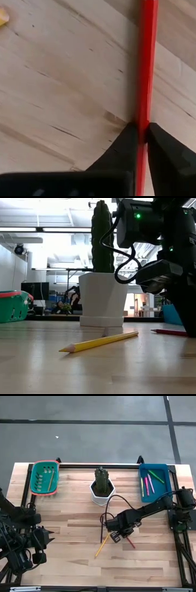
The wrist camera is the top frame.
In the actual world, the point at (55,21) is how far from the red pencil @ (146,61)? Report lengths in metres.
Roughly 0.044 metres in a straight line.
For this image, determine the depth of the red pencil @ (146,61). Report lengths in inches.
I'd estimate 3.4 inches.
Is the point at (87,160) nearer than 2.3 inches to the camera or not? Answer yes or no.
no
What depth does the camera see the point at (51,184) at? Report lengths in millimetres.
Estimated at 36 millimetres.
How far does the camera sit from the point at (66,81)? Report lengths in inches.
4.0 inches from the camera.
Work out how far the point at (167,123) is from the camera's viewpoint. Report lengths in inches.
I'd estimate 4.1 inches.
